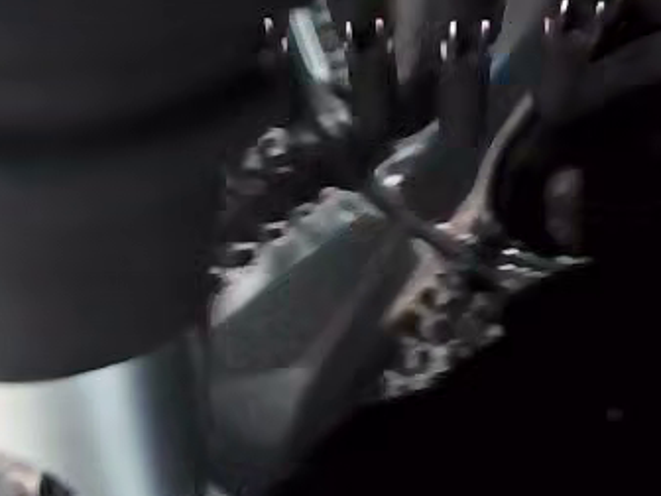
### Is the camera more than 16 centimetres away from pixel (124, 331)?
no

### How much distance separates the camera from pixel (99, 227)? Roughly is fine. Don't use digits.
six centimetres

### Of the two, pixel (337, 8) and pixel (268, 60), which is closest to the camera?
pixel (268, 60)

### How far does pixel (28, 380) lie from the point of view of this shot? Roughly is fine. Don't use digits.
seven centimetres

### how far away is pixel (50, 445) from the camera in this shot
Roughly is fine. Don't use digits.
seven centimetres

